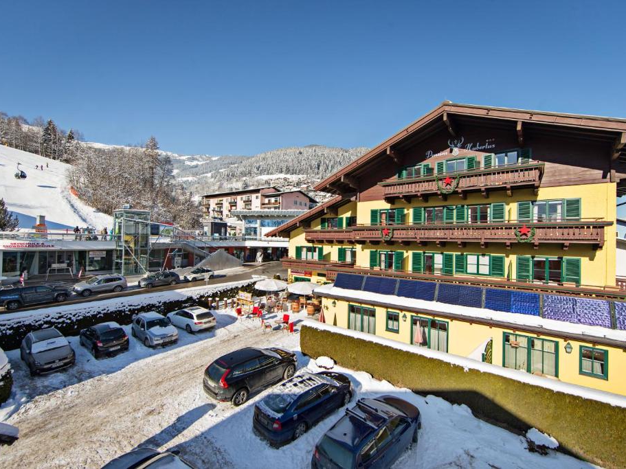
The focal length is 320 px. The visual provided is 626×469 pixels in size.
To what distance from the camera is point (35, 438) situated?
37.6 ft

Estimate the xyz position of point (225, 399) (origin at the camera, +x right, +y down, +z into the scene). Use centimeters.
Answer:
(-367, 689, 1338)

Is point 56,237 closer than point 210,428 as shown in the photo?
No

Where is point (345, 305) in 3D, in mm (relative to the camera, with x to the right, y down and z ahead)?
(2240, 4801, 21654)

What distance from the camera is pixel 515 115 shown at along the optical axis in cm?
1756

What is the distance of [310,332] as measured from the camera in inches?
725

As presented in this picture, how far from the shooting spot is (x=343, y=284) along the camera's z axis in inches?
899

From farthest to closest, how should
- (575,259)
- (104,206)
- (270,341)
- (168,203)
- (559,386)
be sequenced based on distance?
(168,203)
(104,206)
(270,341)
(575,259)
(559,386)

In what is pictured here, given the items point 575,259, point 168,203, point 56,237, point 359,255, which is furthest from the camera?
point 168,203

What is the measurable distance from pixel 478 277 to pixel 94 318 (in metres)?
26.5

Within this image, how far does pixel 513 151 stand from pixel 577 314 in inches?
380

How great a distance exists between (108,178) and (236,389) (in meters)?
73.3

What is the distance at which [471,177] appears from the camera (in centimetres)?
1941

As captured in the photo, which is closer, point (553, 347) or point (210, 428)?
point (210, 428)

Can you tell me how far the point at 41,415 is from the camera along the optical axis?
1289cm

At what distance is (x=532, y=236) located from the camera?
1700 cm

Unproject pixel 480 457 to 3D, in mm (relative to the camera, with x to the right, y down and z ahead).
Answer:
(5577, 7427, 10588)

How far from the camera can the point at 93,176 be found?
233 feet

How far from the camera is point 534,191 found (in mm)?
18138

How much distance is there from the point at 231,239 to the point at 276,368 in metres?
48.4

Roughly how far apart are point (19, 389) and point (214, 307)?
1493 cm

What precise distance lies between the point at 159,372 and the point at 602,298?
2219 centimetres

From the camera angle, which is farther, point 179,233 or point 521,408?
point 179,233
